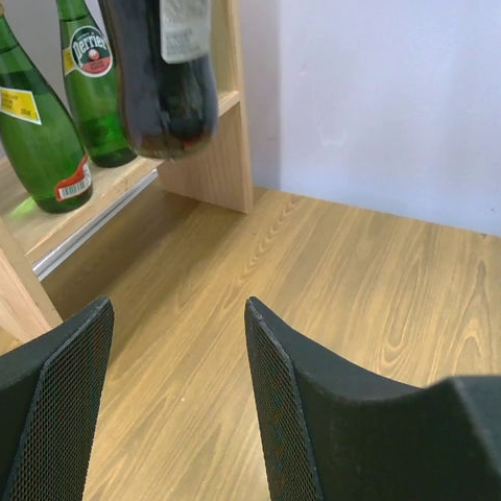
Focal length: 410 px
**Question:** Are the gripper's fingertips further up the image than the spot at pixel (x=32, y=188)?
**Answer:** No.

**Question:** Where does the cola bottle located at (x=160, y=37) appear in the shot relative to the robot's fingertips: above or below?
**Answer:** Above.

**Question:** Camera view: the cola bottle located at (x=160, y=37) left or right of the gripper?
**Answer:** Left.

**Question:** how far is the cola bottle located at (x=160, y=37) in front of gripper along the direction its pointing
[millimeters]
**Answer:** 140 mm.

